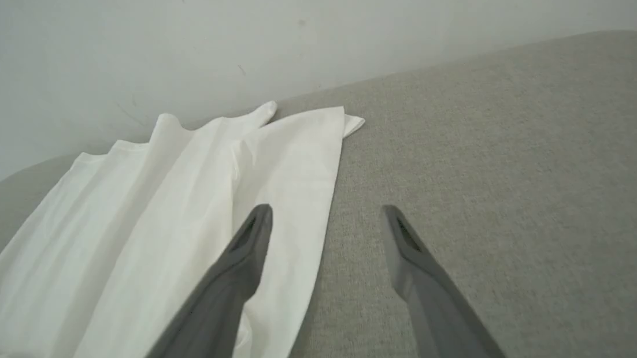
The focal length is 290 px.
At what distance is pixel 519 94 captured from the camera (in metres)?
0.272

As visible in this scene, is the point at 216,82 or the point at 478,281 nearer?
the point at 478,281

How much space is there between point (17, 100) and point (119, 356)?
24.97 inches

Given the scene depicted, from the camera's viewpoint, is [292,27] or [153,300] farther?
[292,27]

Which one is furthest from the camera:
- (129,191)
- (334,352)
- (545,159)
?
(129,191)

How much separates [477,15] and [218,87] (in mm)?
449

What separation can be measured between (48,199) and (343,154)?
0.394 meters

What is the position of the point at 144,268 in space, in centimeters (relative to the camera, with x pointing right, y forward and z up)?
(-14.8, 24.4, -7.6)

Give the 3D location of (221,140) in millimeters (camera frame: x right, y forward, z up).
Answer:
(-117, 347, 46)

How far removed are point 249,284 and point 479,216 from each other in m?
0.173

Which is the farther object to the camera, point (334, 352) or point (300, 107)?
point (300, 107)

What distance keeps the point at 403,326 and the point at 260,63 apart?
456 mm

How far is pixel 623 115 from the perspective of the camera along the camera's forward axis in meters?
0.222

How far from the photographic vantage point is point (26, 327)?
24.3 cm

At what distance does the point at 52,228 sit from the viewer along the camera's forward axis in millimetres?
321

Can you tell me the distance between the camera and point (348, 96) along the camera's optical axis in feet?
1.159

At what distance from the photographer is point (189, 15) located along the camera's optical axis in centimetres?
43.0

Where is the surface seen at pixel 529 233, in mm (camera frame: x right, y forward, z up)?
(138, 180, -36)

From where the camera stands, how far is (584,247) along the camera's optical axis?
0.165 metres

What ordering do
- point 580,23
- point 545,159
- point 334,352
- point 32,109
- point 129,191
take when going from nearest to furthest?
point 334,352 < point 545,159 < point 129,191 < point 580,23 < point 32,109

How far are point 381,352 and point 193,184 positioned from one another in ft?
0.769

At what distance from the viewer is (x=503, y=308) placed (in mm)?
159

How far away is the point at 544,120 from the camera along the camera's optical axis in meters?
0.240
